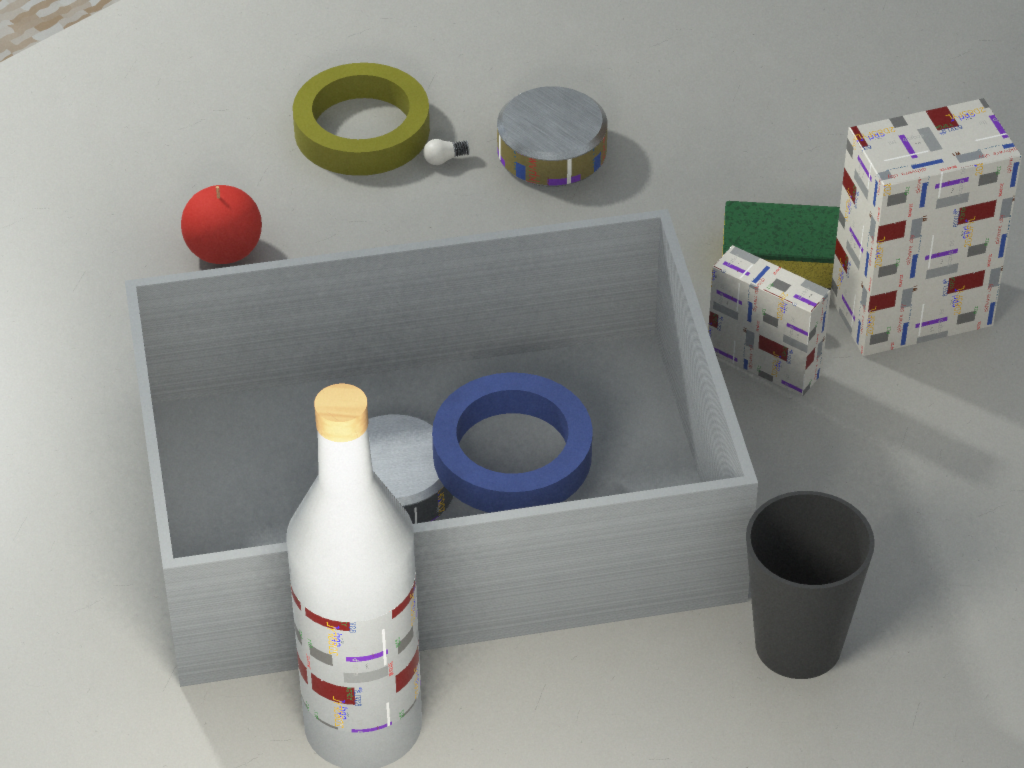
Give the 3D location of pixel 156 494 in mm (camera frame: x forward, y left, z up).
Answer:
(1804, 226, -70)

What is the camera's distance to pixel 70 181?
2.184 meters

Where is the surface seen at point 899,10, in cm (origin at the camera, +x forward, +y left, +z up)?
(232.3, -31.7, 30.6)

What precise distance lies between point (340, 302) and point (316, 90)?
29.7 cm

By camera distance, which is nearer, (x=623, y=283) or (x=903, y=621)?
(x=903, y=621)

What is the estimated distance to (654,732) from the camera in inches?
71.73

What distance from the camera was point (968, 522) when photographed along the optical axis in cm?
194.3

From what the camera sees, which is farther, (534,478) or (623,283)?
(623,283)

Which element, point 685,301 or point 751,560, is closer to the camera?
point 751,560

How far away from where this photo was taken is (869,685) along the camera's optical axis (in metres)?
1.847

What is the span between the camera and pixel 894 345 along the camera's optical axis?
2.053m

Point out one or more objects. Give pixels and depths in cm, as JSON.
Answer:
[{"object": "box", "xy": [768, 320], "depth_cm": 199.4}]

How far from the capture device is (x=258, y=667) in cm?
184.9

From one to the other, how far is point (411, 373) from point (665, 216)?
0.218 metres

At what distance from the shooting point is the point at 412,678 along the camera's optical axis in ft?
5.801

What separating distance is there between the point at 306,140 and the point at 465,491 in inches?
16.12

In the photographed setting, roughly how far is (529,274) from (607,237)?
61mm

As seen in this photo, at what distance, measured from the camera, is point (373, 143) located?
217.7cm
